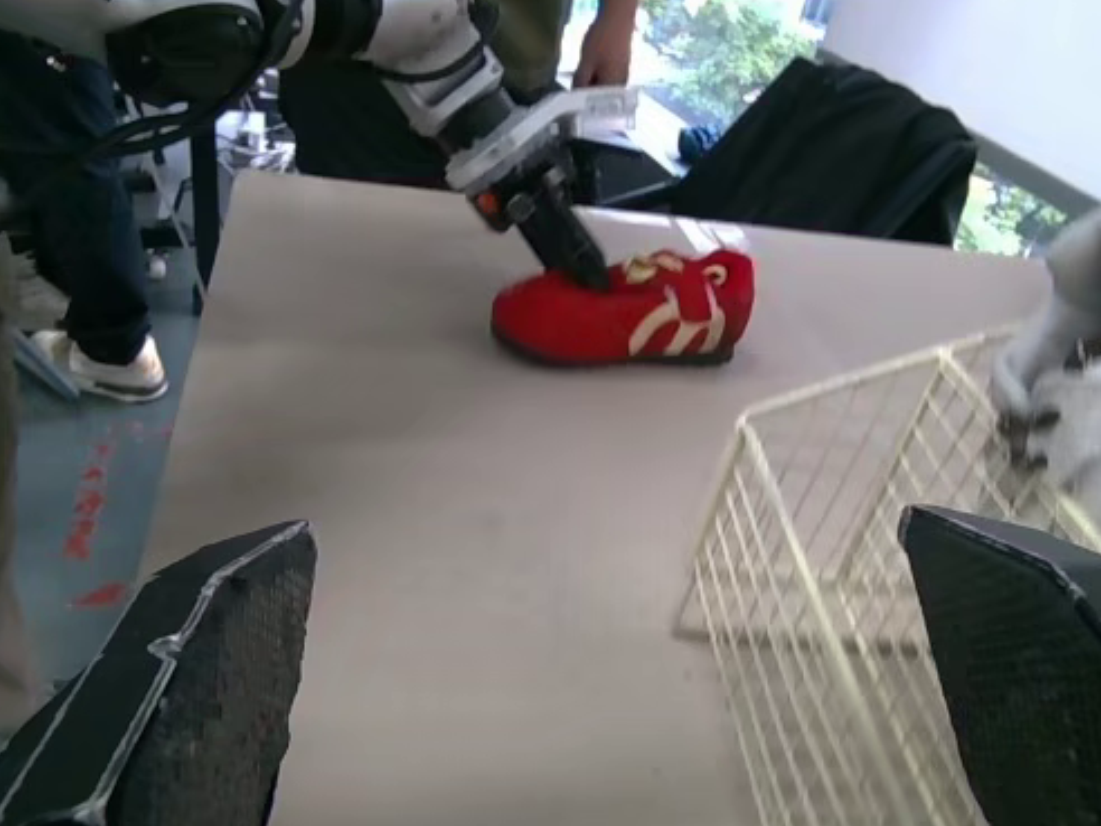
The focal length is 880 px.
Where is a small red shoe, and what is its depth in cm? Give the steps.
Location: (674, 310)
Edge pixels: (492, 310), (750, 306)
Span in the image = √((750 - 492)² + (310 - 306)²) = 258 px
Real span ≈ 14.7 cm
Depth = focal length · real span / span in the image = 880 · 14.7 / 258 = 50.1 cm
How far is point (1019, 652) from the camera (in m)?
0.078
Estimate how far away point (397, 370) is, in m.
0.470
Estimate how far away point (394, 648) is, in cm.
32.5
